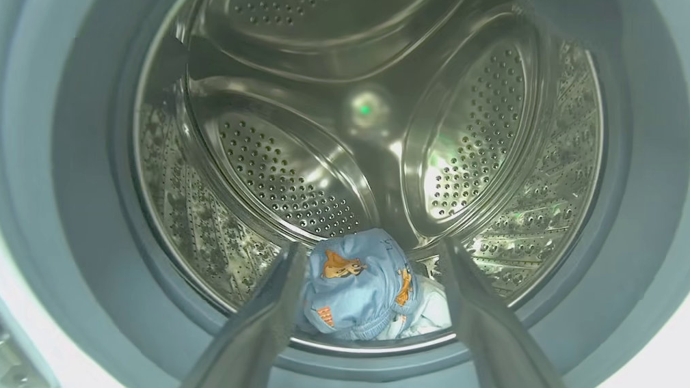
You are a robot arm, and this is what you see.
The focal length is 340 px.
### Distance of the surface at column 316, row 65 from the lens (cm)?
38.6 centimeters

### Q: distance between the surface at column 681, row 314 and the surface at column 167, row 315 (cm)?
29.4 centimeters

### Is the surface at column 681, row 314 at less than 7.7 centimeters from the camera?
No

